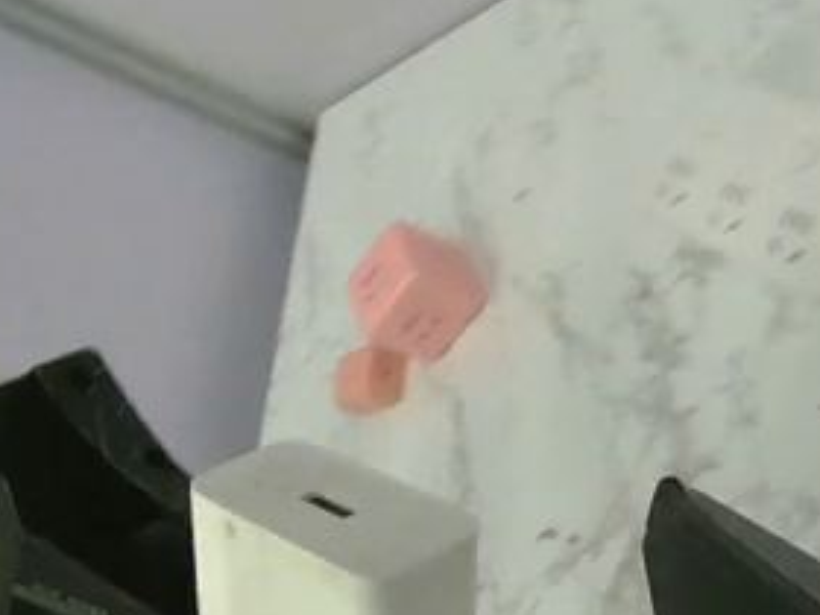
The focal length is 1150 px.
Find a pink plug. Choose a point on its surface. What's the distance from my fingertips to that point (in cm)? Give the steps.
Where the fingertips would meet: at (328, 514), depth ≈ 14.9 cm
Pink plug: at (417, 291), depth ≈ 70.7 cm
Forward = object depth − fingertip depth = 70.7 − 14.9 = 55.8 cm
Right of the fingertips ≈ 4.7 cm
Down from the fingertips ≈ -5.9 cm
Straight-line distance = √(forward² + right² + down²) = √(55.8² + 4.7² + (-5.9)²) = 56.3 cm
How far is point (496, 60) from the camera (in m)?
0.807
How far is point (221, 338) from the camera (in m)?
0.989
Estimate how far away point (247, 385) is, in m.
0.994
